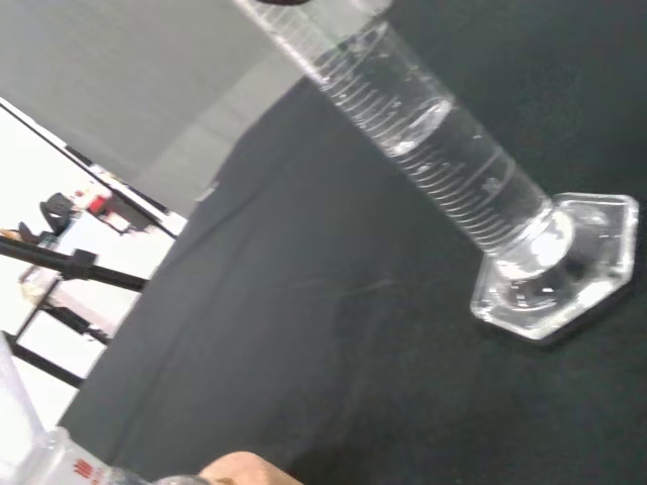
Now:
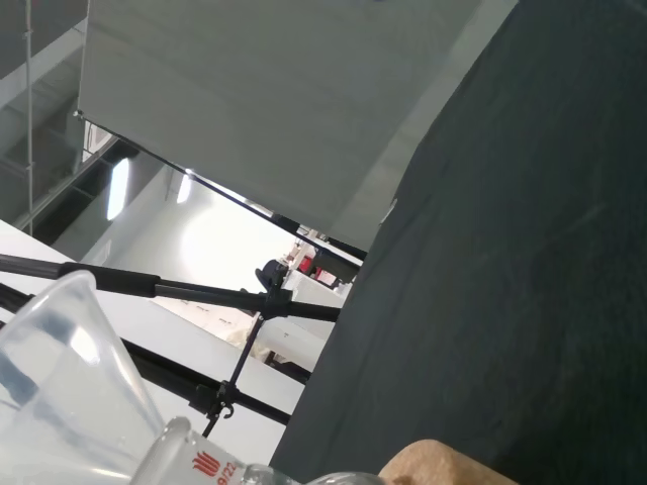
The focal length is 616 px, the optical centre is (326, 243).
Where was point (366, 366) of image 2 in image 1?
[174, 351]
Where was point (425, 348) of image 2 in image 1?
[237, 352]
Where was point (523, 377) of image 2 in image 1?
[318, 402]
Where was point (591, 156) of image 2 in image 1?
[393, 233]
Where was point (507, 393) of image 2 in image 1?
[305, 412]
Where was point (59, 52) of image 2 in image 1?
out of view
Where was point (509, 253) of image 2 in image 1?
[320, 290]
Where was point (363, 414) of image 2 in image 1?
[169, 399]
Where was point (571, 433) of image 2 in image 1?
[347, 454]
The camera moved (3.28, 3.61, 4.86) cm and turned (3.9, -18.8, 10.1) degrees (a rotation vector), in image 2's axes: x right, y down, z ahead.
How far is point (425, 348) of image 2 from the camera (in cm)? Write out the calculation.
In image 1: (237, 352)
Lens distortion: small
Corrected for the turn = (237, 352) rotated by (-3.9, 18.8, -10.1) degrees = (465, 394)
Parallax in y = 394 - 348 = 46 px
Pixels from centre = 394 - 243 = 151 px
Depth = (focal length * move down - pixels from centre * move ahead) / parallax = (616 * 3.61 - 151 * 4.86) / 46 = (2223.76 - 733.86) / 46 = 1489.9 / 46 = 32.4 cm
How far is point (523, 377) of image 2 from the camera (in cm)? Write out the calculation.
In image 1: (318, 402)
Lens distortion: small
Corrected for the turn = (318, 402) rotated by (-3.9, 18.8, -10.1) degrees = (563, 439)
Parallax in y = 439 - 377 = 62 px
Pixels from centre = 439 - 243 = 196 px
Depth = (focal length * move down - pixels from centre * move ahead) / parallax = (616 * 3.61 - 196 * 4.86) / 62 = (2223.76 - 952.56) / 62 = 1271.2 / 62 = 20.5 cm
